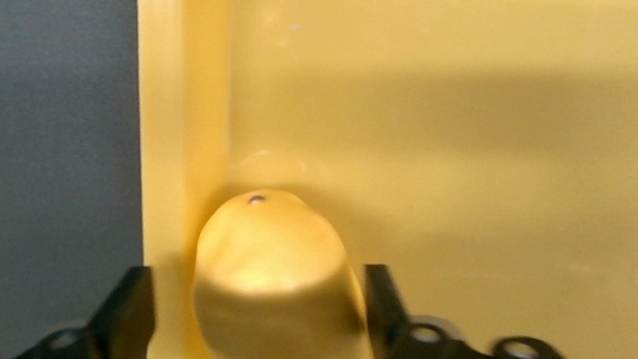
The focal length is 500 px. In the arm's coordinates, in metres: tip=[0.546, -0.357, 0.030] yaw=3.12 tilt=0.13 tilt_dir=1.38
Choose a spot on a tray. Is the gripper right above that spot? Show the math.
Tray: pixel (455, 65)
Going straight down, the gripper lands at: (259, 307)
Error right in the image ≈ 0.070 m
Error up in the image ≈ 0.077 m
Image right, in the arm's axes = (cos(yaw), sin(yaw)) = (cos(3.12), sin(3.12)) = (-1.000, 0.022)
Image up, in the arm's axes = (-sin(yaw), cos(yaw)) = (-0.022, -1.000)
Move = error right × image right + error up × image up = 0.070 × (-1.000, 0.022) + 0.077 × (-0.022, -1.000) = (-0.072, -0.075) m
Target = tip + move = (0.546, -0.357) + (-0.072, -0.075) = (0.474, -0.432) m
Length of the move = √((-0.072)² + (-0.075)²) = 0.104 m
Lined up (within 0.02 m)? 0.104 ≥ 0.02, so no
